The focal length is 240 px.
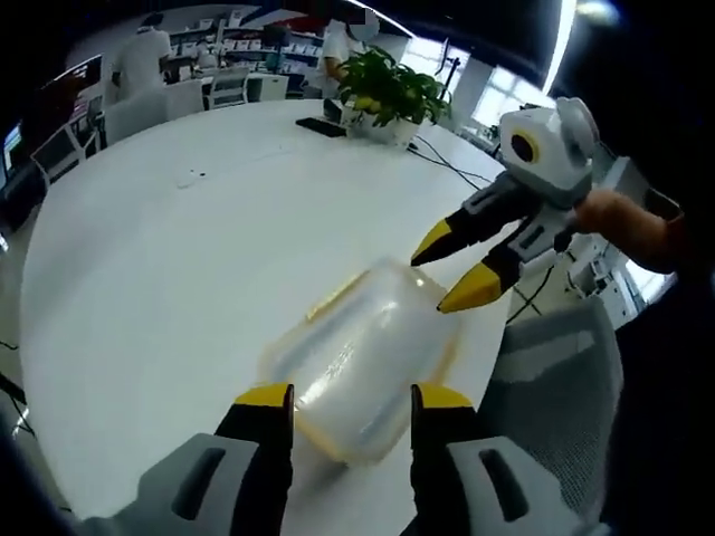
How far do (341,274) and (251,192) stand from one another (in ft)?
0.712

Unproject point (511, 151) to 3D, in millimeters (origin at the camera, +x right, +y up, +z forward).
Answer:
(123, 98, 135)

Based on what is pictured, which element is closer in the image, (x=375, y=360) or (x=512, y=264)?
(x=512, y=264)

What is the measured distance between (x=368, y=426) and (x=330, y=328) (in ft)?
0.357

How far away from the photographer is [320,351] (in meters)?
0.227

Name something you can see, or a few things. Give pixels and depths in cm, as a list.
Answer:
- yellow latch (332,298): 27.0 cm
- leafy potted plant (385,95): 55.9 cm

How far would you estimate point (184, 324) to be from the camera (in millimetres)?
197

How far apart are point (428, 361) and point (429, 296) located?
9.7 centimetres

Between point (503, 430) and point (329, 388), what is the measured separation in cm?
23.3

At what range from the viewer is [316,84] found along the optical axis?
1.161 metres

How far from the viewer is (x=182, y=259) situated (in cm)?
24.1

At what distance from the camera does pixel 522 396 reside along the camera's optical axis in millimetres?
226

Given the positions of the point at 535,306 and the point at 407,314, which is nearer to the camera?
the point at 407,314

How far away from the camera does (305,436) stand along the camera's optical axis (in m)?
0.170

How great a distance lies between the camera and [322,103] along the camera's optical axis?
3.218 ft

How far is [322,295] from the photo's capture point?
27.0 cm

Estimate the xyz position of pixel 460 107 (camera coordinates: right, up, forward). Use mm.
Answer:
(2284, 3599, 3699)
